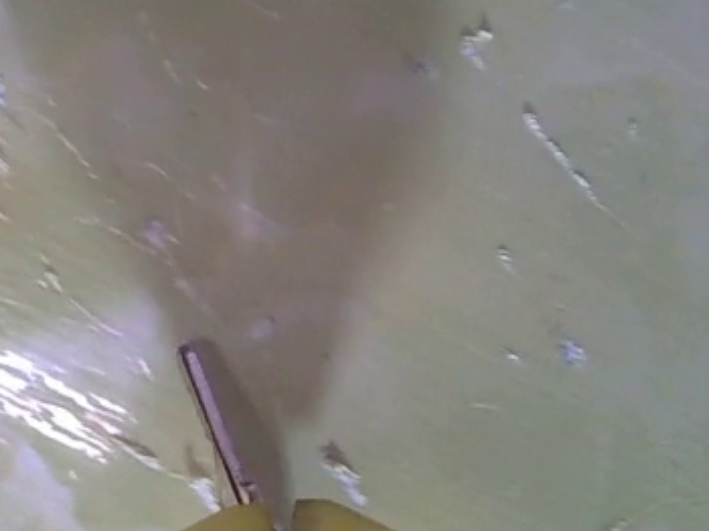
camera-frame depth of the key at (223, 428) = 10.0 centimetres
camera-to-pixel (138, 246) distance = 9.8 centimetres
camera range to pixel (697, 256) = 10.1 centimetres
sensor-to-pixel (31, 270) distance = 9.8 centimetres
